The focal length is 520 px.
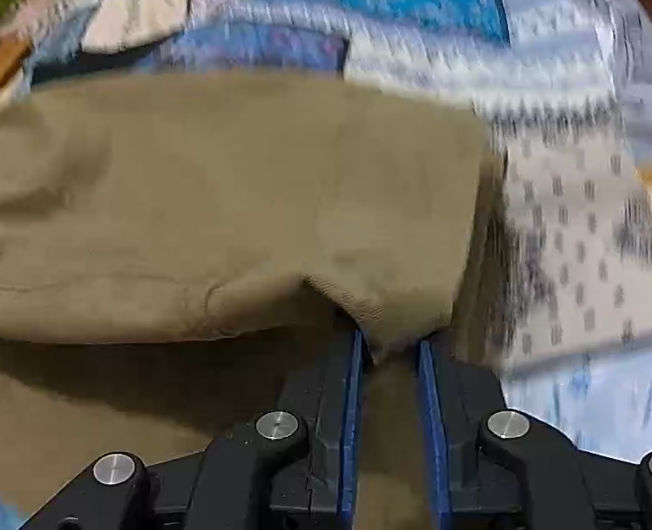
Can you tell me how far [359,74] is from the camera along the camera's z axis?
1.308ft

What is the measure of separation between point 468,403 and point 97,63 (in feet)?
2.26

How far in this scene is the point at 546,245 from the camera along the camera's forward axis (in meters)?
0.29

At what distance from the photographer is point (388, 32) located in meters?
0.42

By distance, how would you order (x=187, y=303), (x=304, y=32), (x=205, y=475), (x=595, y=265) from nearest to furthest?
(x=205, y=475) → (x=187, y=303) → (x=595, y=265) → (x=304, y=32)

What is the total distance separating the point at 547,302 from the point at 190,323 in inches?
8.05

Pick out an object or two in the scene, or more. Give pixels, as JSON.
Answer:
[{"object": "pants", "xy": [194, 214]}]

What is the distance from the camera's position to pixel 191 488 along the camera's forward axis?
0.07 metres

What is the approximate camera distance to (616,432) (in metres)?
0.20

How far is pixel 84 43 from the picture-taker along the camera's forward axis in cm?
64.6

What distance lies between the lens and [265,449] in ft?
0.25

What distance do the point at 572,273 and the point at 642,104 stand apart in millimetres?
195

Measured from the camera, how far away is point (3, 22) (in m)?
0.99

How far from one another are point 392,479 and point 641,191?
0.23 meters

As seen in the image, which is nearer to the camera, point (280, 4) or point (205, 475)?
point (205, 475)

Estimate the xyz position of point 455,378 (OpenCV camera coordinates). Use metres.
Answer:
(0.023, 0.021, 0.093)

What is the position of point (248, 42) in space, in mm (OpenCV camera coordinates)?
(-66, -176, 393)

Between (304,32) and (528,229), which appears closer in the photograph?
(528,229)
